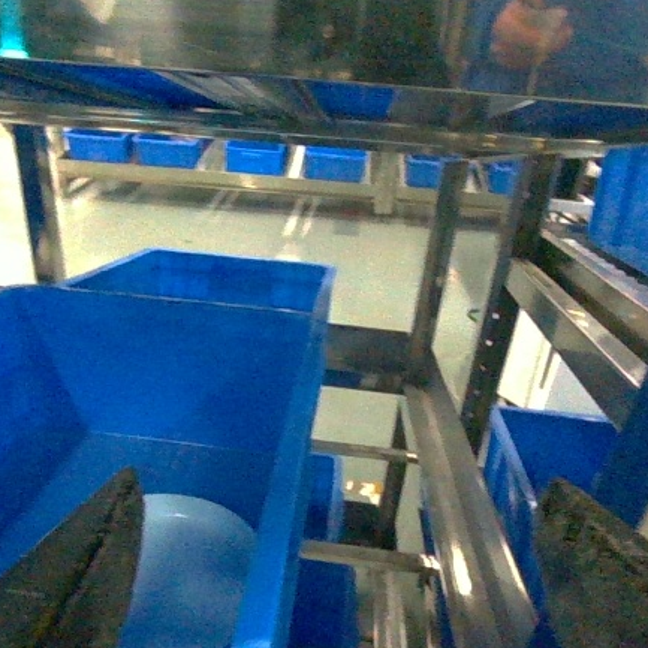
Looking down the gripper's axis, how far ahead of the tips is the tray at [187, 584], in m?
about 0.236 m
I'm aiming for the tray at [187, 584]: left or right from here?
left
